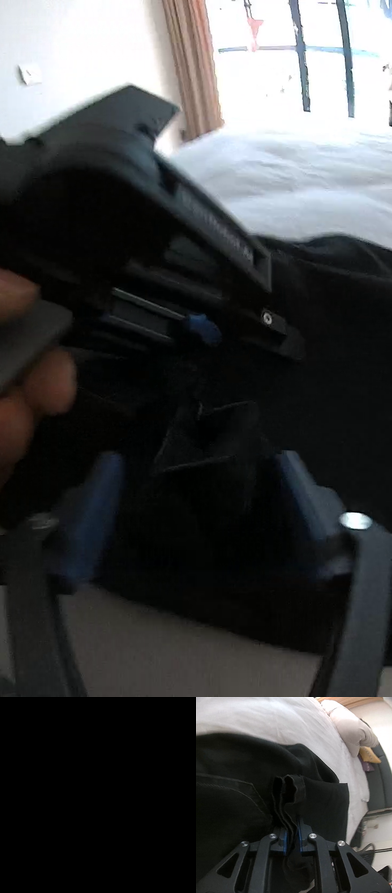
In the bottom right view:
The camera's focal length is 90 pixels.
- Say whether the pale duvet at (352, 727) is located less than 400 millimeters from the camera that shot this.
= No.
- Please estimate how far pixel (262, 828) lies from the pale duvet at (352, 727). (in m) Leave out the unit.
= 1.100
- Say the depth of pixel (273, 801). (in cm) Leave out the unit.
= 11.4
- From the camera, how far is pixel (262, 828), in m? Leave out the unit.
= 0.098
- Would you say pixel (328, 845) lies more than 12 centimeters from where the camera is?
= No.
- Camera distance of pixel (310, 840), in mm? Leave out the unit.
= 73
